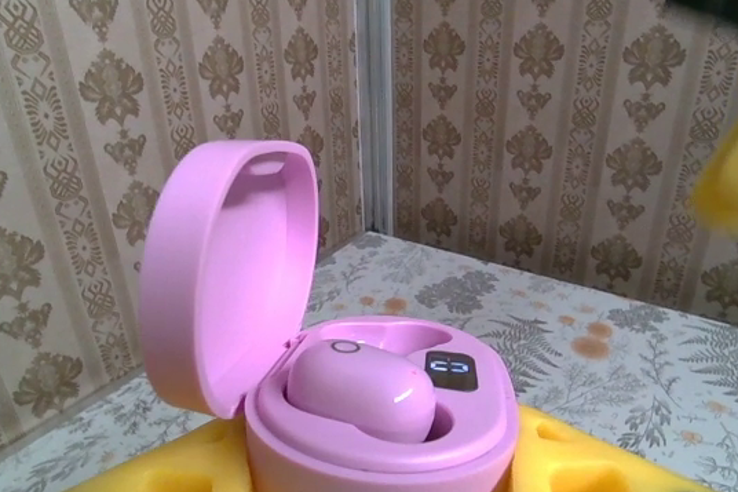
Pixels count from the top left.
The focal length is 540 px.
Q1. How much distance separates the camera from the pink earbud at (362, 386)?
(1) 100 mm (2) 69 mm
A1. (2) 69 mm

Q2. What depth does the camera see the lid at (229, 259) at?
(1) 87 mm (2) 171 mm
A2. (1) 87 mm

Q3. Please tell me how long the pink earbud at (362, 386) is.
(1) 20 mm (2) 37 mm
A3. (1) 20 mm

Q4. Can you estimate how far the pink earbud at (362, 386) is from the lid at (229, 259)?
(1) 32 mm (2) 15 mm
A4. (1) 32 mm

